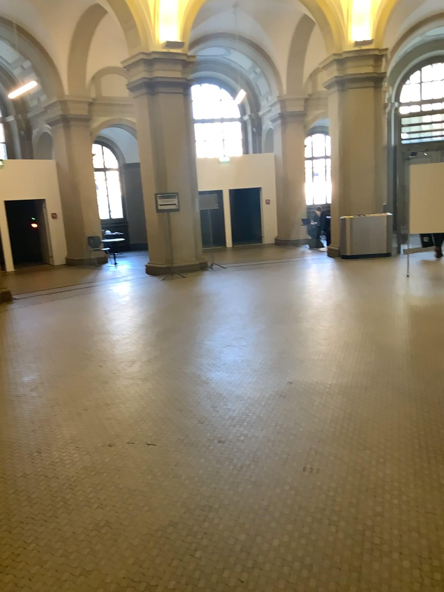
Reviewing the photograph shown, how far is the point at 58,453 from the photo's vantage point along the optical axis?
313 cm

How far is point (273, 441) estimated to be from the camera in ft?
10.3

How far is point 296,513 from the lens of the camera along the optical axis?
7.89 feet

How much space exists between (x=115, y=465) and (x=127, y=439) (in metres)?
0.32

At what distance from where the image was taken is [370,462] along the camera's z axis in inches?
111

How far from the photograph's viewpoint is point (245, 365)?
4.59 metres

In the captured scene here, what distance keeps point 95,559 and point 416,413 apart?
7.44 feet

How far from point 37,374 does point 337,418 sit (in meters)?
2.83

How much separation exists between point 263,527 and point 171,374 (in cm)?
227

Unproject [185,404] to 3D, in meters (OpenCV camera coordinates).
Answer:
(-0.28, 0.89, 3.79)

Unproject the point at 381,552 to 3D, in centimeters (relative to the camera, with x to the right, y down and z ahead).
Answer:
(69, 113, 211)

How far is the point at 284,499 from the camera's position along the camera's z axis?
252cm

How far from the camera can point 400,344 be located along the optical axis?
4.81 meters

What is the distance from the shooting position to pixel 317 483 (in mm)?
2645

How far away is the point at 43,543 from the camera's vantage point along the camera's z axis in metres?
2.30

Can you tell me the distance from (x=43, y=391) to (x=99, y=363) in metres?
0.74

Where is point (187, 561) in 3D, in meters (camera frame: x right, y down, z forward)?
(-0.15, 1.19, 2.14)
